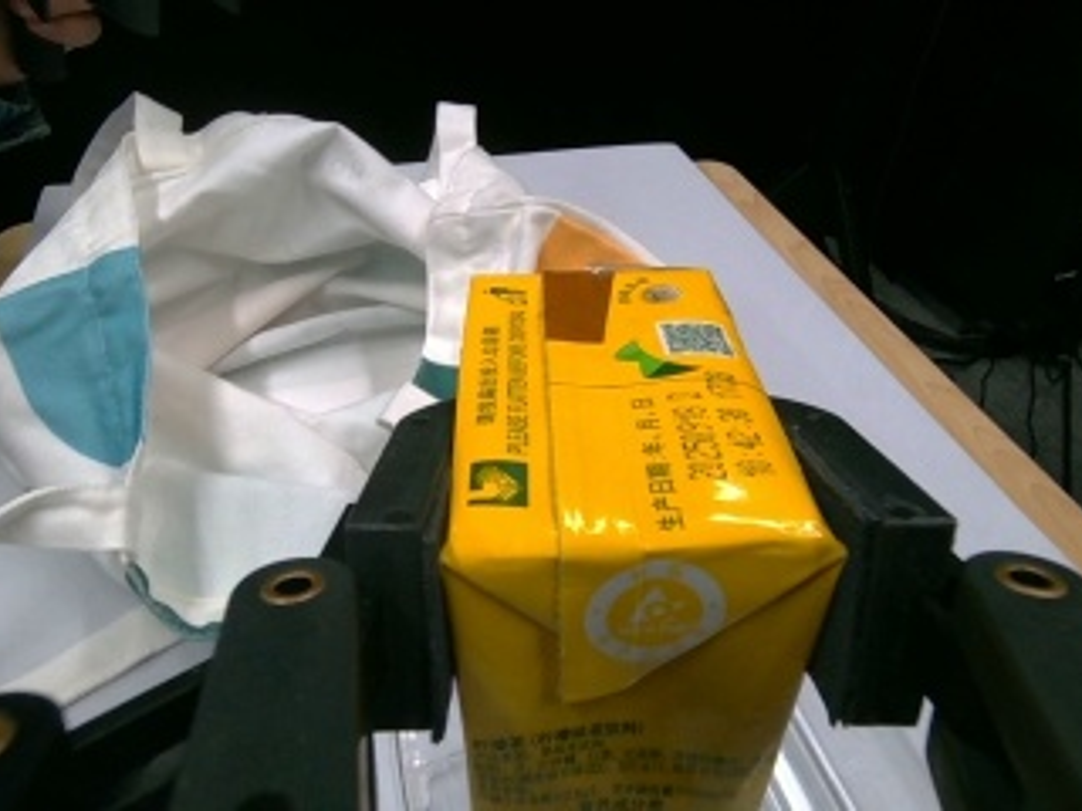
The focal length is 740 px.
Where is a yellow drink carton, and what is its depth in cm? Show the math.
Pixel: (644, 555)
Edge pixels: (448, 538), (833, 538)
Span in pixels = 833 - 448 = 385 px
Physical span ≈ 3.7 cm
Depth = focal length * physical span / span in pixels = 740 * 3.7 / 385 = 7.1 cm
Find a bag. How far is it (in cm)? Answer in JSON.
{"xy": [211, 342], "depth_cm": 39.4}
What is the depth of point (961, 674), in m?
0.065
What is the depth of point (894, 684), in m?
0.074
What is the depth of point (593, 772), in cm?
8.6
